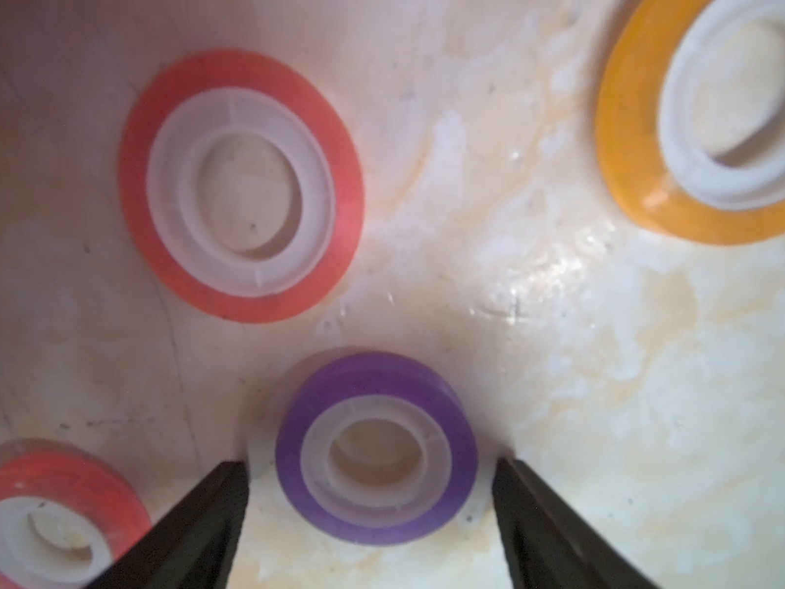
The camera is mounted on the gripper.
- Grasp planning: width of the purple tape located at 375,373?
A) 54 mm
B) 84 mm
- A
